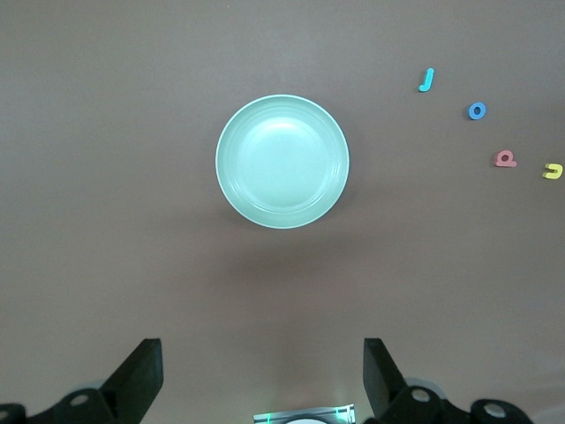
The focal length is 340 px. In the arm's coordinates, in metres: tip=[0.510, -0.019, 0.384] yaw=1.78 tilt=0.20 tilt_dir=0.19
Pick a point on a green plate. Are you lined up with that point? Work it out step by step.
Green plate: at (282, 161)
Where the gripper would land: (278, 185)
Gap right in the image ≈ 0.007 m
Gap up in the image ≈ 0.037 m
Image right, in the arm's axes = (cos(yaw), sin(yaw)) = (cos(1.78), sin(1.78)) = (-0.208, 0.978)
Image up, in the arm's axes = (-sin(yaw), cos(yaw)) = (-0.978, -0.208)
Move = gap right * image right + gap up * image up = 0.007 * (-0.208, 0.978) + 0.037 * (-0.978, -0.208) = (-0.038, -0.001) m
New position = tip + move = (0.510, -0.019) + (-0.038, -0.001) = (0.472, -0.020) m
Distance to move = sqrt((-0.038)^2 + (-0.001)^2) = 0.038 m
Lined up (within 0.02 m)? 0.038 >= 0.02, so no
